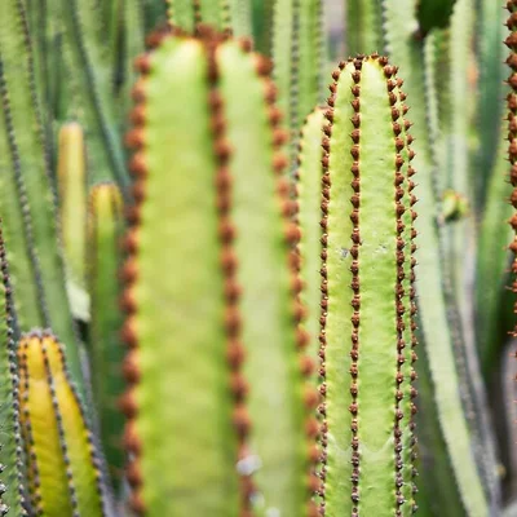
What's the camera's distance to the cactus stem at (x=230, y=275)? Roughly 53.0 cm
